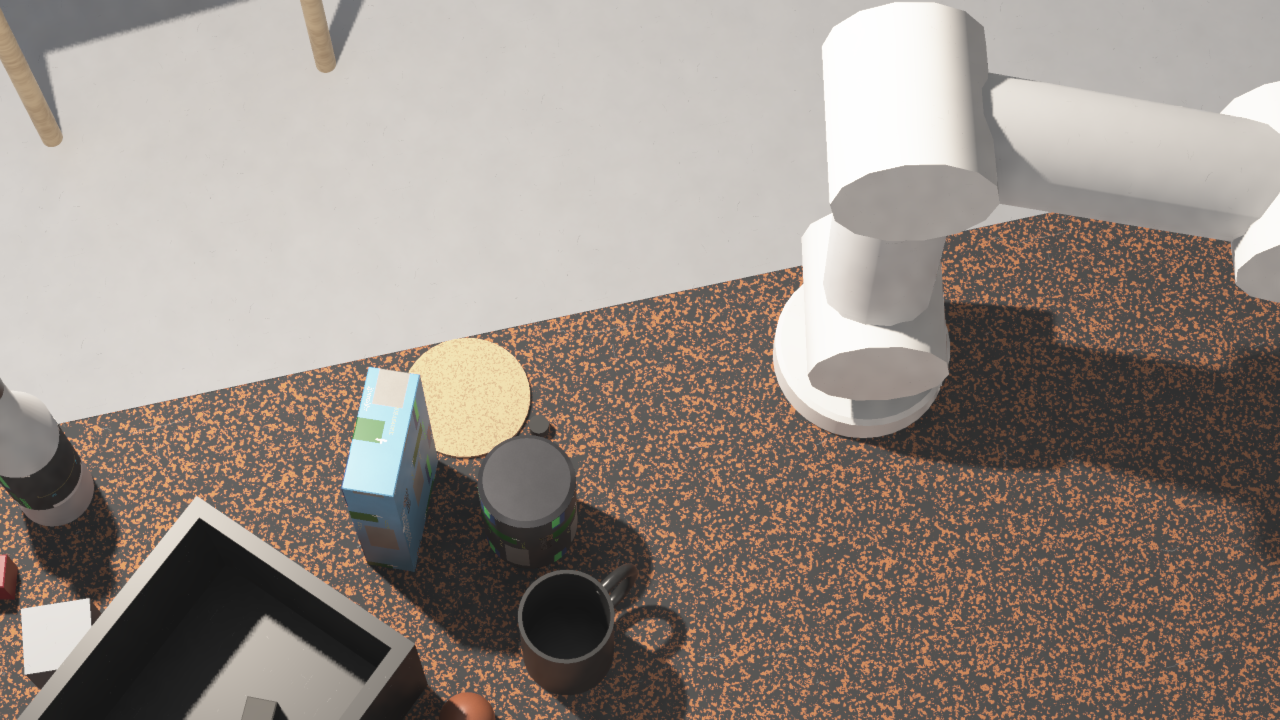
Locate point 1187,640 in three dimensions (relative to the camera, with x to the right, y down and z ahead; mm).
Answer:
(430, 220, 1628)

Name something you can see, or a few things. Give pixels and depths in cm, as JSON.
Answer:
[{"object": "mug", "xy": [571, 627], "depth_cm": 161.9}, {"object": "can", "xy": [528, 501], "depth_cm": 154.7}]

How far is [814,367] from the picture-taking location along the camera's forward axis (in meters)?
1.579

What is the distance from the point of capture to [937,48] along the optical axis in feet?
4.310

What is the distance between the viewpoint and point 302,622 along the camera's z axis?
5.309 ft

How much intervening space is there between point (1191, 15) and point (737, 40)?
2.093 feet

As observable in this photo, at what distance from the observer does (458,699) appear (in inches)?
61.47

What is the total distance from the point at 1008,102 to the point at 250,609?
28.05 inches

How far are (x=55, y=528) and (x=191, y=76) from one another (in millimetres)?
1307

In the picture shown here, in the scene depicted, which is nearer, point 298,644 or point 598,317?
point 298,644

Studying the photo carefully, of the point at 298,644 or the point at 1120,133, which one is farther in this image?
the point at 298,644

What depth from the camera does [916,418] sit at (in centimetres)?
168.7

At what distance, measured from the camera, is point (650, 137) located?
110.69 inches

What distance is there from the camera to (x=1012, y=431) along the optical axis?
5.556 feet

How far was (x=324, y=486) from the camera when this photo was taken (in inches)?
65.56

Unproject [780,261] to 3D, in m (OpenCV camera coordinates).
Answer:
(0.186, -0.130, 2.742)

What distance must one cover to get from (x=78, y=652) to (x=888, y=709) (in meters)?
0.608

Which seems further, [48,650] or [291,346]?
[291,346]
